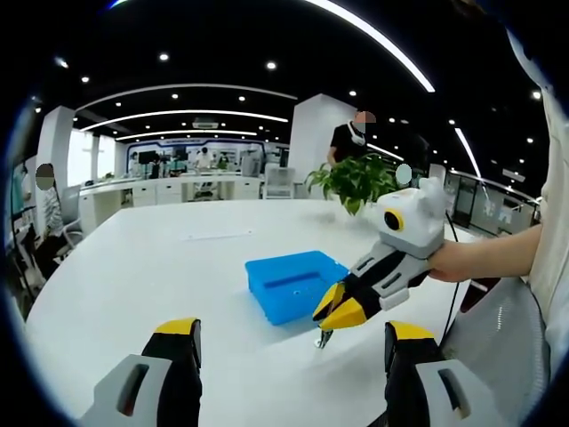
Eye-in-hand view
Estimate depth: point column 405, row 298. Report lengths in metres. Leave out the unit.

0.159

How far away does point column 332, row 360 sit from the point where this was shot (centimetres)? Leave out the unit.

20.0

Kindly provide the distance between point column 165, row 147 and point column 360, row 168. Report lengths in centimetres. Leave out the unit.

545.5

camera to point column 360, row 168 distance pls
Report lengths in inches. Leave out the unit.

27.6

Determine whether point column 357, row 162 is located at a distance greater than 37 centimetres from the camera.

Yep

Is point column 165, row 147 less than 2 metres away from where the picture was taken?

Nope

